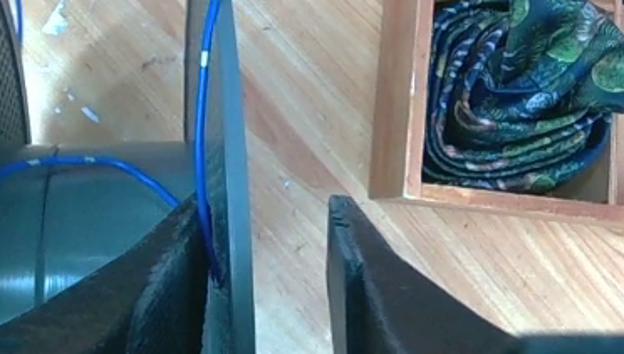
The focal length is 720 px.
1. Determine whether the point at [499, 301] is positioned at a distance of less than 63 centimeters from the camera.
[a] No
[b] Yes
[b] Yes
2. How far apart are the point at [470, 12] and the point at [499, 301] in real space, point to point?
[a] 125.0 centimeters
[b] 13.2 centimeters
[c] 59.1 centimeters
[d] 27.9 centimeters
[b] 13.2 centimeters
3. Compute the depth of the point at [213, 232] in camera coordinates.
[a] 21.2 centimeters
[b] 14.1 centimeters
[b] 14.1 centimeters
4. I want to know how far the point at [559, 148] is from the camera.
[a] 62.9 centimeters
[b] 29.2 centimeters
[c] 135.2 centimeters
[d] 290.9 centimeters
[b] 29.2 centimeters
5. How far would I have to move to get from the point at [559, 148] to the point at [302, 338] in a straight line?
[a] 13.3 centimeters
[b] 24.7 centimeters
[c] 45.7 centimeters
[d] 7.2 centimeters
[a] 13.3 centimeters
